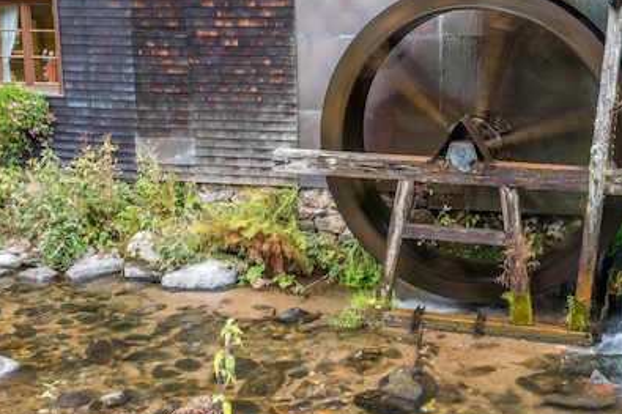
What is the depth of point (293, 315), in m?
5.855
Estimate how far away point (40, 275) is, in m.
6.668
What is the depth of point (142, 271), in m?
6.652
